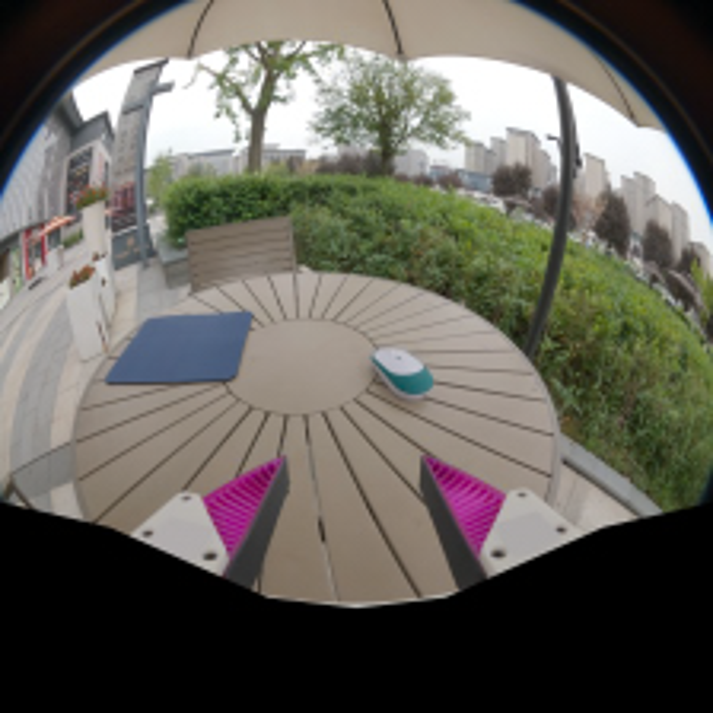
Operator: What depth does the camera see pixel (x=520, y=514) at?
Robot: 3.1 in
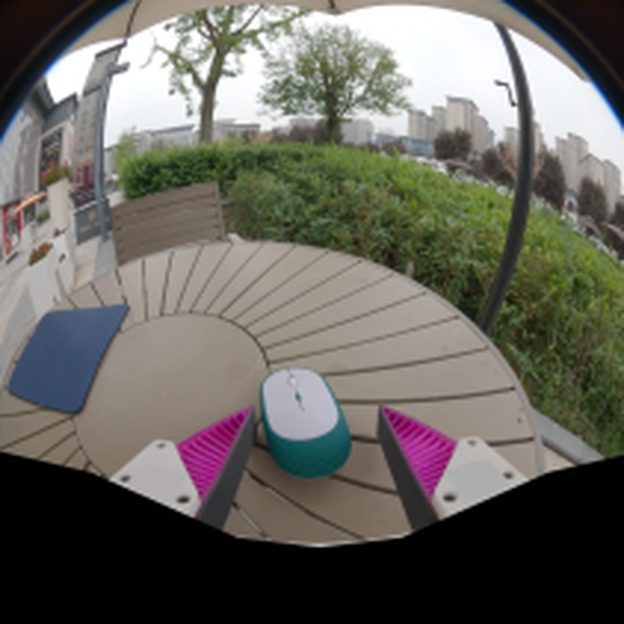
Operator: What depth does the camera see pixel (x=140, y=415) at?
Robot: 7.2 in
